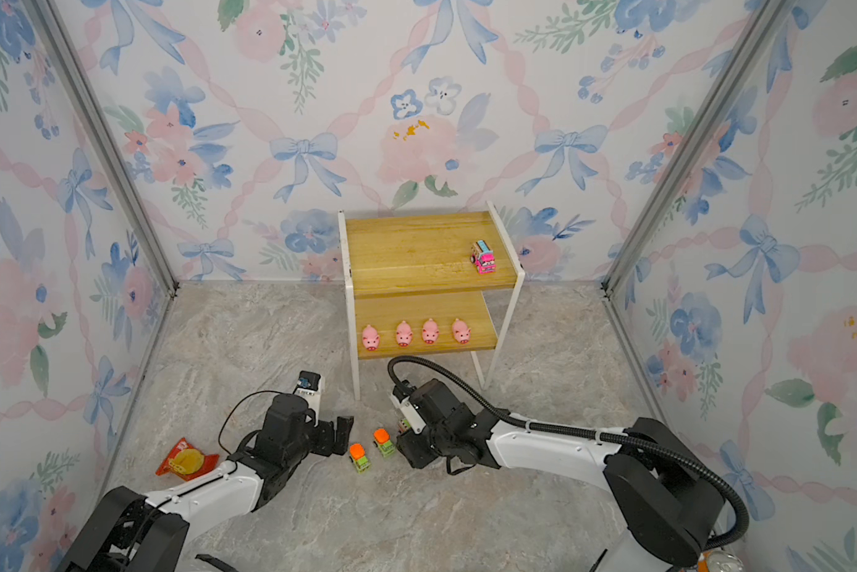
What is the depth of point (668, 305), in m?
1.039
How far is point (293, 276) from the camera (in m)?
1.242
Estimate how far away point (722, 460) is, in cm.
88.0
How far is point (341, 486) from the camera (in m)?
0.892
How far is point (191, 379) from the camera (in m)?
1.047
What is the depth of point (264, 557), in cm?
81.3
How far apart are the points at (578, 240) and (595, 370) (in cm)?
32.7
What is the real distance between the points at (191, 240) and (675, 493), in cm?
109.2
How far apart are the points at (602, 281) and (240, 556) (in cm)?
110.8
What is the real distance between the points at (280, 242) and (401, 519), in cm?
70.8
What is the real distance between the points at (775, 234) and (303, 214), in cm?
89.8
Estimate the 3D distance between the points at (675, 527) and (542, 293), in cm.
82.6
